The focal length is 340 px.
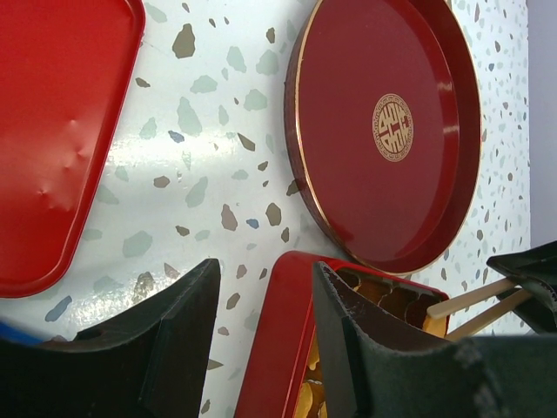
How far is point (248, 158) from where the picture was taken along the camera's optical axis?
0.848ft

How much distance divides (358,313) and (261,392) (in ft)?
0.640

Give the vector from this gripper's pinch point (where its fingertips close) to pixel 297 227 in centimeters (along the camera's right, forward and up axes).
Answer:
(1.9, 14.1, 1.1)

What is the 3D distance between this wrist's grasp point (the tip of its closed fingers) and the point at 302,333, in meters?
0.103

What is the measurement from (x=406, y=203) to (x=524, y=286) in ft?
0.469

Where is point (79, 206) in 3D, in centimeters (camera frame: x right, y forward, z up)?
(-11.7, 19.2, 0.3)

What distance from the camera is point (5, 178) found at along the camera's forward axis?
0.172 meters

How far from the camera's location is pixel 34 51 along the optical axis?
0.177 meters

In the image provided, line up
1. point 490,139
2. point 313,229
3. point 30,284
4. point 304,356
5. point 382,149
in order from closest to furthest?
point 30,284 < point 304,356 < point 313,229 < point 382,149 < point 490,139

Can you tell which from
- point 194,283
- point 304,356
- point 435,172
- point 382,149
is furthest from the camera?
point 435,172

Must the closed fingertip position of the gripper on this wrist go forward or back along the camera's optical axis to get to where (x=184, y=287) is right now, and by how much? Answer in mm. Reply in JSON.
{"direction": "back", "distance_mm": 43}

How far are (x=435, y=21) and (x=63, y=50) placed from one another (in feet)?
1.221

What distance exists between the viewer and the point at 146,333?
2.82 inches

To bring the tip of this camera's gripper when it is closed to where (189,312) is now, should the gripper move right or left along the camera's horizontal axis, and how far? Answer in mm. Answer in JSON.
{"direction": "left", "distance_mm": 19}

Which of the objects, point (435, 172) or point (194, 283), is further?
point (435, 172)

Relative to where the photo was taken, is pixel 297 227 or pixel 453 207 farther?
pixel 453 207

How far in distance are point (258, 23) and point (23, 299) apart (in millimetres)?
239

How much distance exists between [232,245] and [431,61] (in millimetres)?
324

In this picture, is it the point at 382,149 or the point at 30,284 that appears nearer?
the point at 30,284

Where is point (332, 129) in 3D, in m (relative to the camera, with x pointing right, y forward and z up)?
(0.043, 0.302, 0.073)

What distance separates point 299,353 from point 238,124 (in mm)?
168

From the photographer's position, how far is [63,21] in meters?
0.183

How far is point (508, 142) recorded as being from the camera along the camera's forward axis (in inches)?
21.38

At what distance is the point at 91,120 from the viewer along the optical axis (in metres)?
0.194

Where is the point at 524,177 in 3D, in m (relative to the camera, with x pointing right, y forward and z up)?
(0.422, 0.589, 0.061)

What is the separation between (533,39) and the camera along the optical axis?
1.912 ft

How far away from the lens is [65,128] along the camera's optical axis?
186 millimetres
